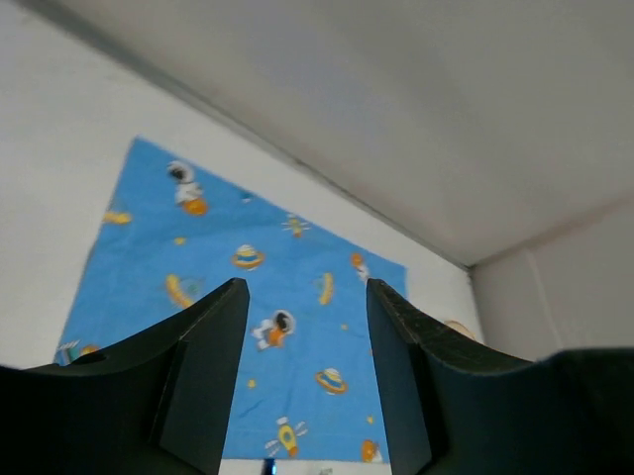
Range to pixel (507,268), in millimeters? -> around 1016 mm
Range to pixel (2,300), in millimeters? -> around 336 mm
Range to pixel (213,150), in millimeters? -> around 589 mm
